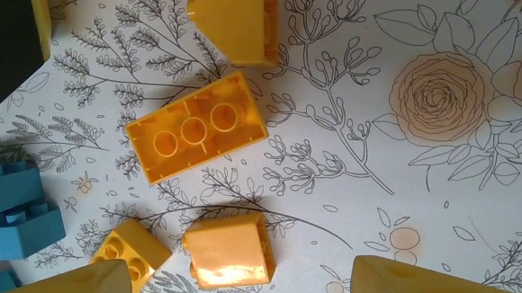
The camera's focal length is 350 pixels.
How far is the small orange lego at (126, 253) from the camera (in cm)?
18.7
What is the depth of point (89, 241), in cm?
21.5
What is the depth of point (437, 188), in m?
0.155
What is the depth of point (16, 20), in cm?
14.9
